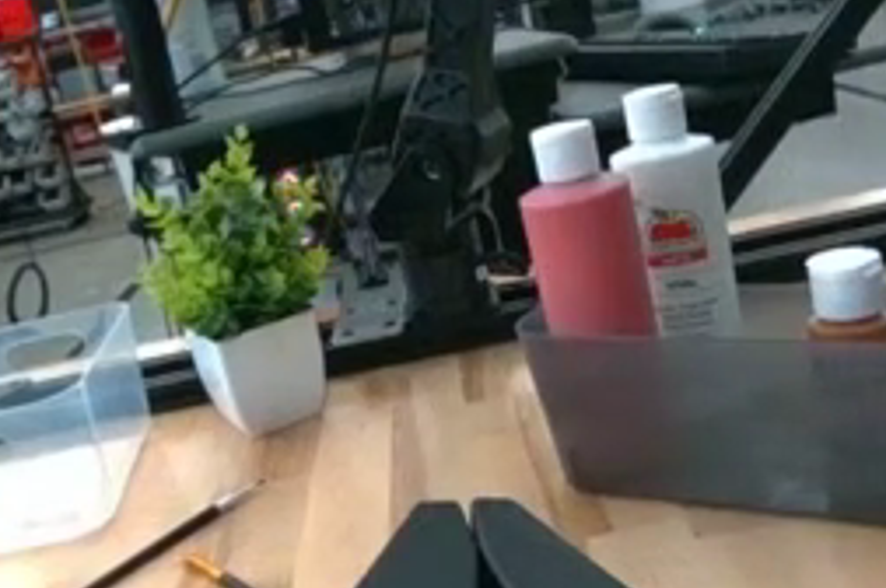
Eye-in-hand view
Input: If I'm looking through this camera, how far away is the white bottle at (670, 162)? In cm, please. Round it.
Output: 53
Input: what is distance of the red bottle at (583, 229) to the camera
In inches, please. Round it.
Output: 20
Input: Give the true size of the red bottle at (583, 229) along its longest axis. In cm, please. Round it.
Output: 10
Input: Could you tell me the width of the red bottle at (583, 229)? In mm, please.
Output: 47
